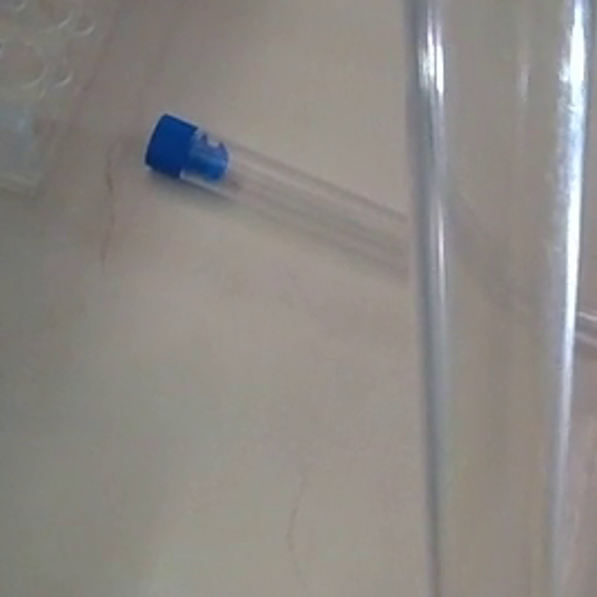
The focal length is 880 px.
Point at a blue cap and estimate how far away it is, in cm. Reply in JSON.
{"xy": [179, 148], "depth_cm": 24.1}
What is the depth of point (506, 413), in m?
0.256
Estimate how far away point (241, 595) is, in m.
0.218
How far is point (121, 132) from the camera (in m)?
0.248
